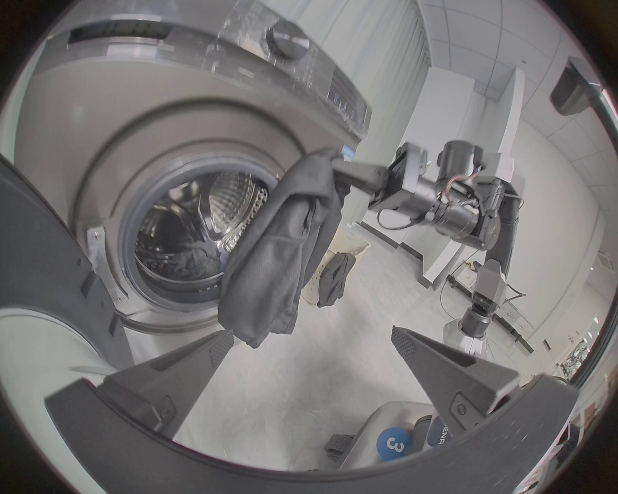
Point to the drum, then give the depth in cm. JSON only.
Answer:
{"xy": [173, 264], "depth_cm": 38.7}

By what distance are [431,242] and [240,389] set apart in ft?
8.597

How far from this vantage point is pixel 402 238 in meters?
2.302

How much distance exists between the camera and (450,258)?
1367 mm

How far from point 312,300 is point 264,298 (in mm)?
698

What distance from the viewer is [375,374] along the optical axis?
24.97 inches

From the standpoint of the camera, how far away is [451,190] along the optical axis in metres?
0.160

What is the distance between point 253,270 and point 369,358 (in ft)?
2.692

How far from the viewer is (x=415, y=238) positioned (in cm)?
226.1

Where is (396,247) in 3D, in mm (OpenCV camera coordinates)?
(1361, 20, 2421)

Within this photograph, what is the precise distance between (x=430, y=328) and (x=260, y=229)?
4.941 ft

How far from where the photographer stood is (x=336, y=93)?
0.235 m

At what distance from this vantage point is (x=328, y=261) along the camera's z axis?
0.724m

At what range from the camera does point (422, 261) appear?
2126 millimetres

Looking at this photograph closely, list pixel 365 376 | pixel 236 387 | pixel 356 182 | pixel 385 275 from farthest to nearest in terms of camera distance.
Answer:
pixel 385 275, pixel 365 376, pixel 236 387, pixel 356 182

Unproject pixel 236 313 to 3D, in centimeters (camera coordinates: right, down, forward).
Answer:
(-9.8, 9.1, 20.9)

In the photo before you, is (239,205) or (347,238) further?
(347,238)

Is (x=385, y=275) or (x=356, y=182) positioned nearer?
(x=356, y=182)
